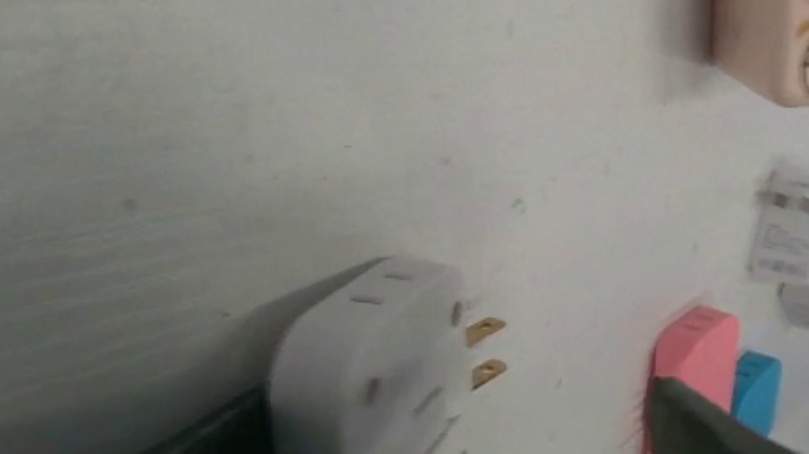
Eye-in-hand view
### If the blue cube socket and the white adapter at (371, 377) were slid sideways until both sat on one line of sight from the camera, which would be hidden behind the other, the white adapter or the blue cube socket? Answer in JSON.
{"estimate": "the blue cube socket"}

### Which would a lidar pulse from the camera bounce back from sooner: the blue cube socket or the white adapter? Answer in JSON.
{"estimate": "the white adapter"}

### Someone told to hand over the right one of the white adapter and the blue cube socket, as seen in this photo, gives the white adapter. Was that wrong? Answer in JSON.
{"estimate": "yes"}

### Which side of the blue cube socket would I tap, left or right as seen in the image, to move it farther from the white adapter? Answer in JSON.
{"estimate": "left"}

